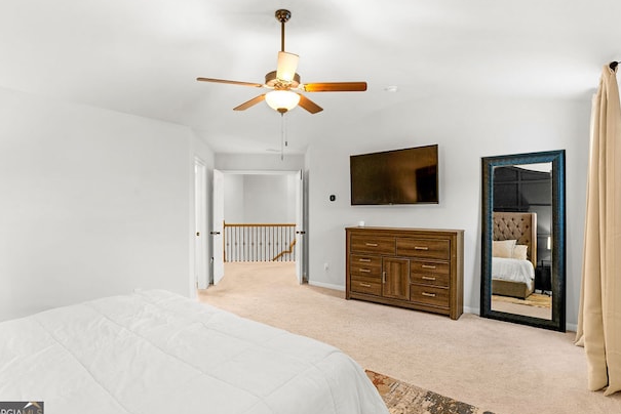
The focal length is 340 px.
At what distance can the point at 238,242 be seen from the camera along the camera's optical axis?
8.19m

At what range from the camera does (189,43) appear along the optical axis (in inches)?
104

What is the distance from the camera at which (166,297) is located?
2.25 metres

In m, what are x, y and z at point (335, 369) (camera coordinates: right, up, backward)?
(0.10, -0.64, -1.37)

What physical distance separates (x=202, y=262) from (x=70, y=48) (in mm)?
3600

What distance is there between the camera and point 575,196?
351 cm

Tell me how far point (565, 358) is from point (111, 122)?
490 cm

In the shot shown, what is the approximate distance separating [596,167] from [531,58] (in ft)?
3.20

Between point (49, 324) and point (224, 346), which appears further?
point (49, 324)

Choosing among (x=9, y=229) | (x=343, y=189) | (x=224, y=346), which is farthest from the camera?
(x=343, y=189)

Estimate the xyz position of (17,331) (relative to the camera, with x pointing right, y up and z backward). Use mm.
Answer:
(-1449, -617, -1689)

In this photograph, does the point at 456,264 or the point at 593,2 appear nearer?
the point at 593,2

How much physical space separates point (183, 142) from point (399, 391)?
3651mm

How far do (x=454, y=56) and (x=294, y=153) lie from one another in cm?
397

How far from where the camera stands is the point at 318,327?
3656 millimetres

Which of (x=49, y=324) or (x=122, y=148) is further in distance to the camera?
(x=122, y=148)

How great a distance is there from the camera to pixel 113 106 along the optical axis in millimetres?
3594

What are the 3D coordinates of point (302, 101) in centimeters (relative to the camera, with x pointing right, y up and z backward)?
(-6, 80, -259)

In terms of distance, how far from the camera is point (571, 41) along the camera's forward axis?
92.7 inches

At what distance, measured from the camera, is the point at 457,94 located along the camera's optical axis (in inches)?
161

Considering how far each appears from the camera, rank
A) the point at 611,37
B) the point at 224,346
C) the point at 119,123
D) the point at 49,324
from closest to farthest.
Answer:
the point at 224,346, the point at 49,324, the point at 611,37, the point at 119,123

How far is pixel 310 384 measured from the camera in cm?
124

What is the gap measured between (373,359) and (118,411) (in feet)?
7.38
